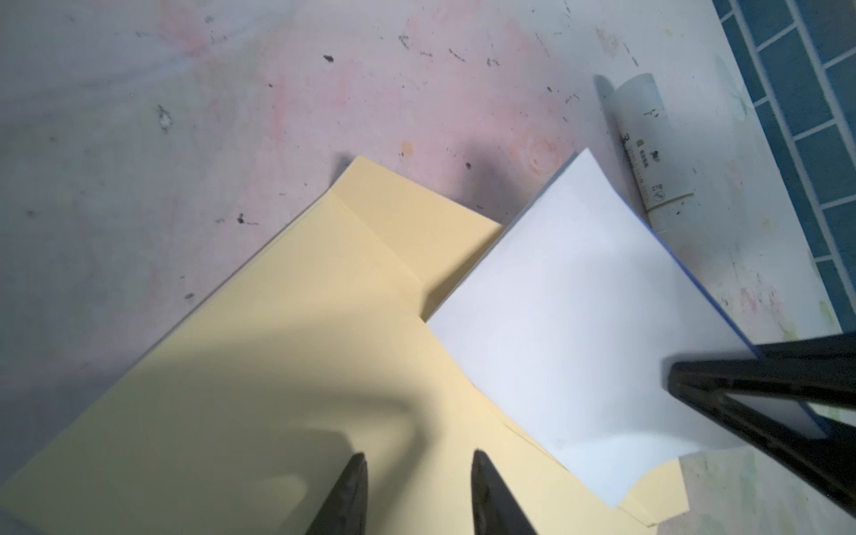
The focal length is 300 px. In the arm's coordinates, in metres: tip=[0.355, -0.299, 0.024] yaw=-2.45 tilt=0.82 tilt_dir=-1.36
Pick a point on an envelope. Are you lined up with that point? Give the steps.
Envelope: pixel (277, 371)
Going straight down, the gripper lands at: (398, 457)
Gap right in the image ≈ -0.041 m
Gap up in the image ≈ 0.027 m
Image right, in the arm's axes = (cos(yaw), sin(yaw)) = (cos(-2.45), sin(-2.45)) = (-0.770, -0.638)
Image up, in the arm's axes = (-sin(yaw), cos(yaw)) = (0.638, -0.770)
Move = gap right × image right + gap up × image up = -0.041 × (-0.770, -0.638) + 0.027 × (0.638, -0.770) = (0.049, 0.005) m
Target = tip + move = (0.355, -0.299) + (0.049, 0.005) = (0.404, -0.294) m
Length of the move = √(0.049² + 0.005²) = 0.049 m
Lined up (within 0.02 m)? 0.049 ≥ 0.02, so no
